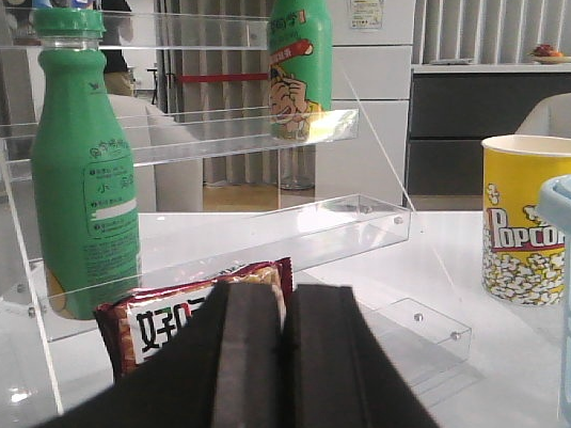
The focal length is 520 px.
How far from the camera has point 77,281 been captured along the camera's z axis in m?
0.35

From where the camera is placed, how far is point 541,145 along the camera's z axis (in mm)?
613

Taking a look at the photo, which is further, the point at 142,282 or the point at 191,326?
the point at 142,282

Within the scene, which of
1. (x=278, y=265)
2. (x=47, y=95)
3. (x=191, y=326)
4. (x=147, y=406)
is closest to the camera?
(x=147, y=406)

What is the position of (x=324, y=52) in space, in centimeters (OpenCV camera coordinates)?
(3.9, -15.7, 50.8)

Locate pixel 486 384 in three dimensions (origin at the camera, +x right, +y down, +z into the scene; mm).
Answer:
(174, 148, 460)

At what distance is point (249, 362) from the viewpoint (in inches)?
3.30

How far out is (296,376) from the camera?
7.9 centimetres

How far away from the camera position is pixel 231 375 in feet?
0.26

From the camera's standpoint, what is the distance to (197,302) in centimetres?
35.1

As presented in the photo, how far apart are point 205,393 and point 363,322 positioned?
0.04 metres

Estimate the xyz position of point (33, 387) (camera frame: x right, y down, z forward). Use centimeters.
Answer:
(-21.7, 15.0, 45.9)

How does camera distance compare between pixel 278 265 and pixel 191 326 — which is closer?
pixel 191 326

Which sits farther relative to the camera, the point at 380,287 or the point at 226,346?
the point at 380,287

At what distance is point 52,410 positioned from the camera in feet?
1.41

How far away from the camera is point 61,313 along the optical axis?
34.5 cm

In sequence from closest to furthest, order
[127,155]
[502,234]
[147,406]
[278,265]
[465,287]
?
[147,406], [127,155], [278,265], [502,234], [465,287]

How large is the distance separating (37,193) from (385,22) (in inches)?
126.52

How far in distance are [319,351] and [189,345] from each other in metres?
0.02

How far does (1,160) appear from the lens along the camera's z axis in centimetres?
36.7

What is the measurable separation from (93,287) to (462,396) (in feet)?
1.02

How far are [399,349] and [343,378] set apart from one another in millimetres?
462

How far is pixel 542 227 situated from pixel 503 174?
6.9cm
